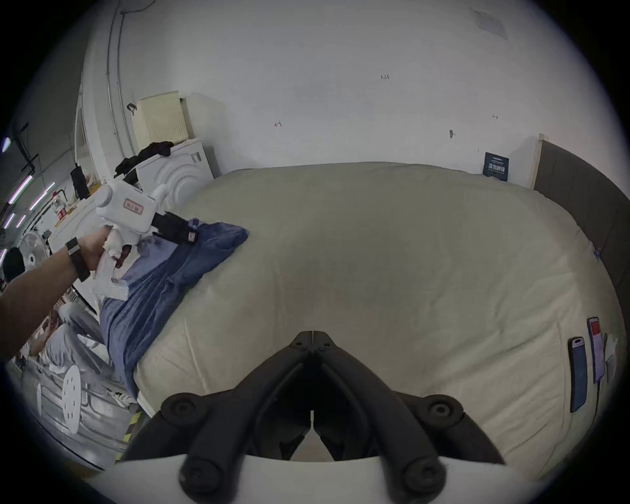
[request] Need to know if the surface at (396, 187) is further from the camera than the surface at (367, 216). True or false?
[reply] true
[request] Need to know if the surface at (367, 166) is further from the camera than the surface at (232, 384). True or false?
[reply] true
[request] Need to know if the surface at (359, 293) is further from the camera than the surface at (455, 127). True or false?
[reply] false
